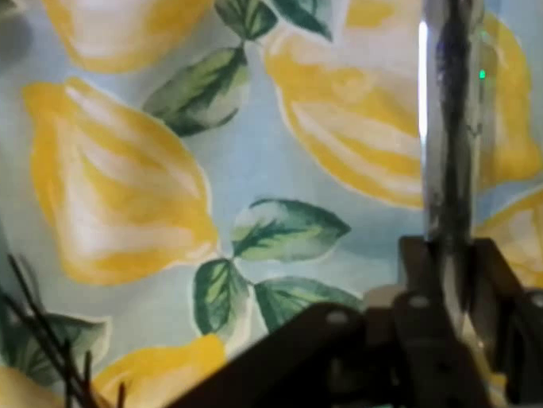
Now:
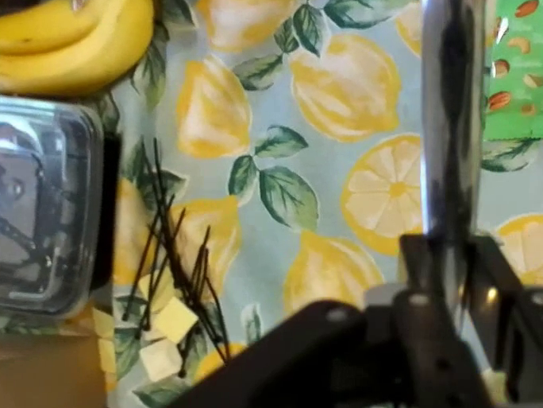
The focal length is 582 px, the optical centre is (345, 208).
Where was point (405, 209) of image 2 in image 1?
out of view
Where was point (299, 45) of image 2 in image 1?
[278, 19]
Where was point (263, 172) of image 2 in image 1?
[262, 287]
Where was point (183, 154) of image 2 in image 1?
[85, 286]
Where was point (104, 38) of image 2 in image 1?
out of view
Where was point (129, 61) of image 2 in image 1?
out of view
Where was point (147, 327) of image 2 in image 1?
out of view
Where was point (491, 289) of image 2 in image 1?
on the gripper
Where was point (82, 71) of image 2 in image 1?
out of view
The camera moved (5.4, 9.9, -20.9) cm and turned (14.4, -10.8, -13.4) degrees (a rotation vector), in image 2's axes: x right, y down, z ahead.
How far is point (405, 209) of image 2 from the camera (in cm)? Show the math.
Same point in image 1: out of view, so can't triangulate
Depth by eye ≈ 36.7 cm
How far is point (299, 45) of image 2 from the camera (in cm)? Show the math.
Same point in image 1: (278, 19)
Lens distortion: small
Corrected for the turn = (278, 19) rotated by (-14.4, 10.8, 13.4) degrees = (415, 173)
Shift in y = 173 - 45 = 128 px
Pixels from centre = 173 - 208 = -35 px
Depth = (focal length · move down - pixels from centre · move ahead) / shift = (582 · 9.9 - (-35) · (-20.9)) / 128 = (5761.8 - 731.5) / 128 = 5030.3 / 128 = 39.3 cm
